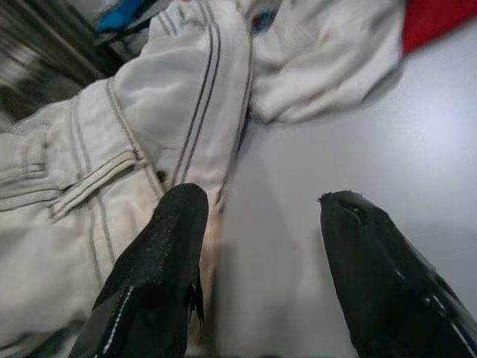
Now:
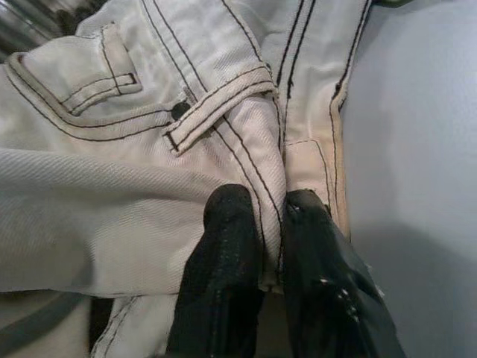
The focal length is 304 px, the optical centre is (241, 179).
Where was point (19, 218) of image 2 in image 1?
out of view
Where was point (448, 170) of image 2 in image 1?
[293, 234]
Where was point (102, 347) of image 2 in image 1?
out of view
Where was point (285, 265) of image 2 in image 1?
on the gripper
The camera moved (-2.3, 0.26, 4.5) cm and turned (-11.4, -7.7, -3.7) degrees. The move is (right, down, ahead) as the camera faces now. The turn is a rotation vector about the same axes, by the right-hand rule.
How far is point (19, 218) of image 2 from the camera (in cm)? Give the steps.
In image 1: out of view, so can't triangulate
Depth by eye ~ 8.7 cm
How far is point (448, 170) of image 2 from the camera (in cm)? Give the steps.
In image 1: (293, 234)
Lens distortion: small
Without the rotation = (293, 234) rotated by (11.4, 7.7, 3.7) degrees = (333, 178)
Shift in x = 333 - 448 = -115 px
Pixels from centre = 333 - 241 = 92 px
Depth = (focal length * move right - pixels from centre * move ahead) / shift = (304 * (-2.3) - 92 * 4.5) / (-115) = (-699.2 - 414) / (-115) = -1113.2 / (-115) = 9.7 cm
